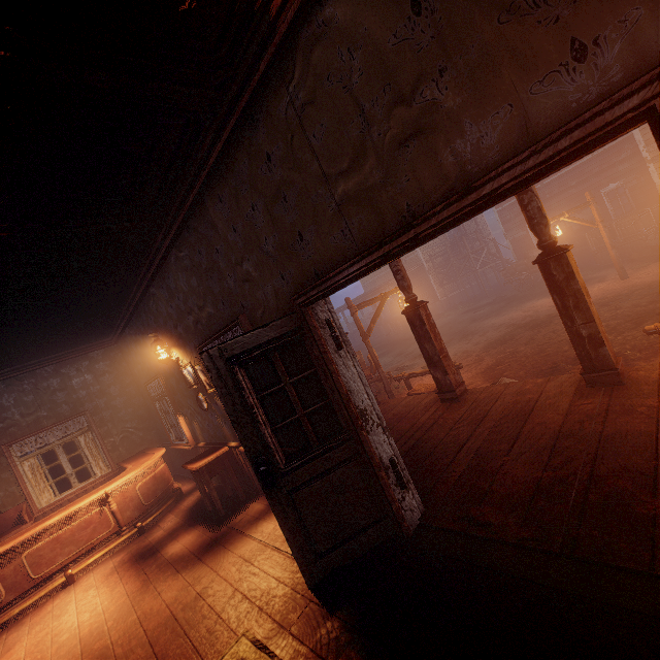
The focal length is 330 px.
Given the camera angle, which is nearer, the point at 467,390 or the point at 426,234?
the point at 426,234

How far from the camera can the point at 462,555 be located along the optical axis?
2.46 metres

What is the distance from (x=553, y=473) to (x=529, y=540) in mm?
769

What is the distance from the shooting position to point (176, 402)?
263 inches

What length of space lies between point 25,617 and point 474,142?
756 cm

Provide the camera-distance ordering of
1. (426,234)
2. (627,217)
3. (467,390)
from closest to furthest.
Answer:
(426,234) → (467,390) → (627,217)

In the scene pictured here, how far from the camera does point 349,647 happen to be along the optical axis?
7.08ft

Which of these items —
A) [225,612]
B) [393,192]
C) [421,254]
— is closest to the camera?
[393,192]

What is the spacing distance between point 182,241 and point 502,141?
148 inches

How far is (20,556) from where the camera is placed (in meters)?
4.77

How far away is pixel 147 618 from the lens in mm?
3367

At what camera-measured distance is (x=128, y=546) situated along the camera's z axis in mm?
5410

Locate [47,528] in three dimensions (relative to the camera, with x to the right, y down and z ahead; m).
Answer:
(-4.30, 3.03, 5.04)

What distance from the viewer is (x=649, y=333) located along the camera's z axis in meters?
5.02

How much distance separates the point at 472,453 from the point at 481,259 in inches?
855

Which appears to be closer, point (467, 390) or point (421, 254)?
point (467, 390)

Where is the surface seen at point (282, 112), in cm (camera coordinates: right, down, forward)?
(-35, -159, 241)

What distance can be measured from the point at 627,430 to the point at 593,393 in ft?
2.88

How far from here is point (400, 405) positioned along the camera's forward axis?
6148 mm

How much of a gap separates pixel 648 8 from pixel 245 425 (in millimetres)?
3096

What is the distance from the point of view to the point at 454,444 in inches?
156

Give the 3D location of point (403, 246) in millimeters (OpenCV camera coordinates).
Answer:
(442, -498, 1979)

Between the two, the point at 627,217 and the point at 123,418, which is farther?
the point at 627,217
